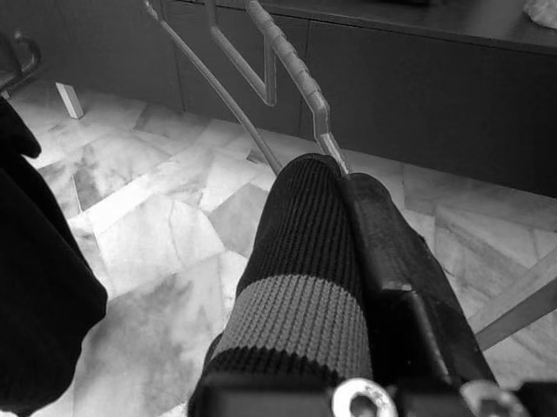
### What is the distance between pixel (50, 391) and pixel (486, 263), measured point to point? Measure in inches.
Roughly 41.6 inches in a straight line.

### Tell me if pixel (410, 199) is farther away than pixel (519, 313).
yes

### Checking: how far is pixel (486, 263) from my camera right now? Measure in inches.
Looks like 38.3 inches.

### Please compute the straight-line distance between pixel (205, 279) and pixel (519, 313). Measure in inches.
Somewhere around 29.9 inches.

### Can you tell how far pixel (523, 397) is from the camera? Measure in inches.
About 2.8 inches.

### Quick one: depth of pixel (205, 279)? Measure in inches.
Somewhere near 36.3 inches.

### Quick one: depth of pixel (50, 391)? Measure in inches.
Around 24.5 inches.

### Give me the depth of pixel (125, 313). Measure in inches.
The depth is 33.8 inches.

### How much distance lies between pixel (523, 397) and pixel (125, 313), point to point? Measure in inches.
I get 36.3 inches.

